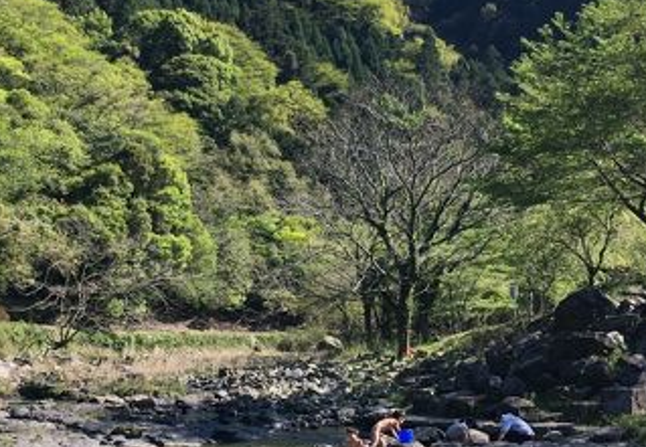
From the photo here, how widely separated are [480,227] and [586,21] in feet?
32.9

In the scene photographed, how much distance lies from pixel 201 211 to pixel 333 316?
1303cm

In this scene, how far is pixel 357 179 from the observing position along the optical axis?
131 ft

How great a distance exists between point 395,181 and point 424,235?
3360mm

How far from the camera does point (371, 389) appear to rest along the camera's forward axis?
3167 cm

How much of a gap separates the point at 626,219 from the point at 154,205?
87.3ft

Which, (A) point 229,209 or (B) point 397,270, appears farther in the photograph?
(A) point 229,209

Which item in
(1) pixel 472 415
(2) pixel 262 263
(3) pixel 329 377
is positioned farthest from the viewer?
(2) pixel 262 263

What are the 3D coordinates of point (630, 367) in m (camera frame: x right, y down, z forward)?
(7.08, 3.35, 21.57)

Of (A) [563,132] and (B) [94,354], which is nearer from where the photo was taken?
(A) [563,132]

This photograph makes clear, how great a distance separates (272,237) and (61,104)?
1872 centimetres

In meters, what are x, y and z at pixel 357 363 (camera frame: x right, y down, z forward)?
(1.50, 6.30, 40.56)

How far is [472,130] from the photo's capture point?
129 feet

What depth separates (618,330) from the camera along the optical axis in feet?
78.2

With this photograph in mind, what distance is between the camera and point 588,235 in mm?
42839

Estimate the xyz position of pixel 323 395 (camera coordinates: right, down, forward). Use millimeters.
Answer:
(-34, 6010, 31256)

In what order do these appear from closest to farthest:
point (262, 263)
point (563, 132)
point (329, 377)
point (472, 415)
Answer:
point (472, 415) → point (563, 132) → point (329, 377) → point (262, 263)

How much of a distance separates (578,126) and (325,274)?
879 inches

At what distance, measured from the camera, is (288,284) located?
63.1 meters

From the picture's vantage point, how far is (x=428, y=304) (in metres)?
46.0

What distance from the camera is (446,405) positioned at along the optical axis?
2422 centimetres

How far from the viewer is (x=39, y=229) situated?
141 ft

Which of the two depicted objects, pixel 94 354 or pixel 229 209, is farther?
pixel 229 209
